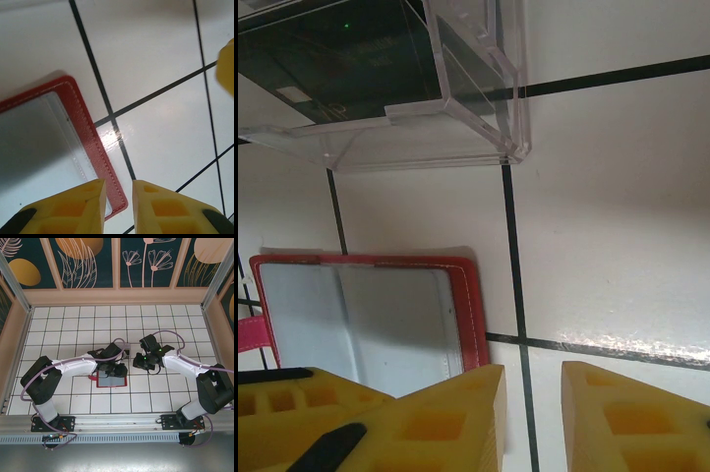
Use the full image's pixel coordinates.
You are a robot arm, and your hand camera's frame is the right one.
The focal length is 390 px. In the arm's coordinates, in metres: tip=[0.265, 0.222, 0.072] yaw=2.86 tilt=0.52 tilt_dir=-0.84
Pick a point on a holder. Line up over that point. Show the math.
Holder: at (368, 315)
Where the gripper would land: (602, 301)
Error right in the image ≈ -0.115 m
Error up in the image ≈ -0.020 m
Image right, in the arm's axes = (cos(yaw), sin(yaw)) = (cos(2.86), sin(2.86)) = (-0.961, 0.278)
Image up, in the arm's axes = (-sin(yaw), cos(yaw)) = (-0.278, -0.961)
Move = error right · image right + error up · image up = -0.115 · (-0.961, 0.278) + (-0.020) · (-0.278, -0.961) = (0.116, -0.013) m
Target = tip + move = (0.265, 0.222) + (0.116, -0.013) = (0.381, 0.209) m
Distance to move = √(0.116² + (-0.013)²) = 0.117 m
Already lined up (within 0.02 m)? 0.117 ≥ 0.02, so no
